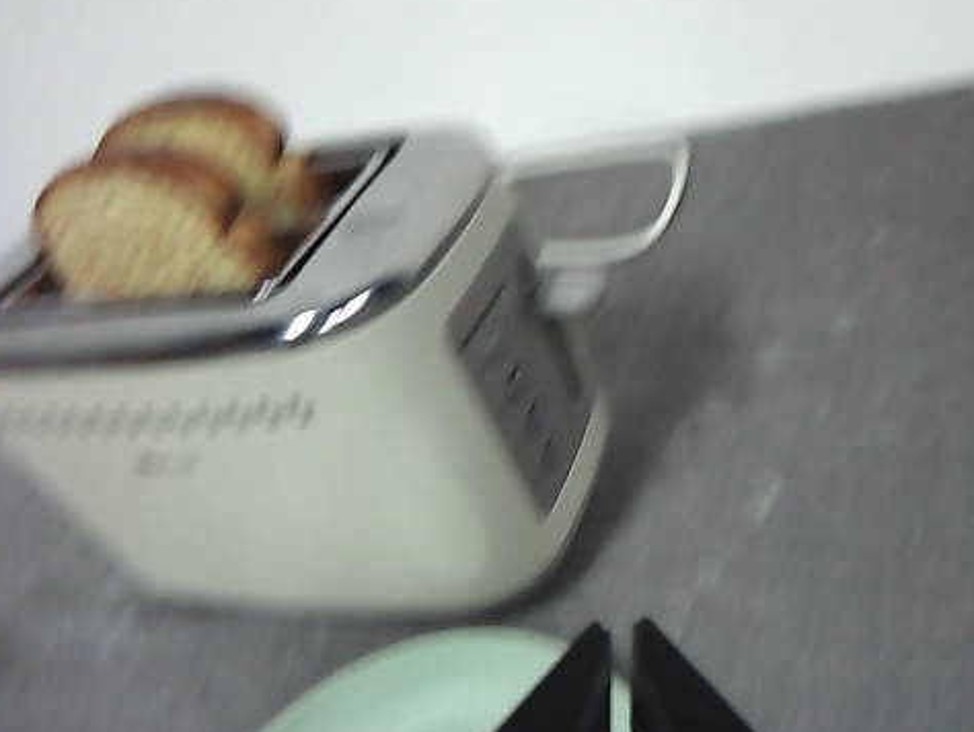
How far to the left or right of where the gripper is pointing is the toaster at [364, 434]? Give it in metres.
I'd say 0.090 metres left.

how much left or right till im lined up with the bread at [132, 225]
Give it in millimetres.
180 millimetres left, roughly.

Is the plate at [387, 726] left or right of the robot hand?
left

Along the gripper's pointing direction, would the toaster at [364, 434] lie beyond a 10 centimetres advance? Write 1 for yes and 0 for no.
1

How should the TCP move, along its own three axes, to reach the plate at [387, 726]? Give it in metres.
The gripper should go 0.094 metres left, 0.180 metres down and 0.207 metres forward.

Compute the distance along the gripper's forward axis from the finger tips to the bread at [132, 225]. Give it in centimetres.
24.5 centimetres in the pointing direction.

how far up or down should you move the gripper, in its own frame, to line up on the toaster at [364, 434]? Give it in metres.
You'd move 0.050 metres down.

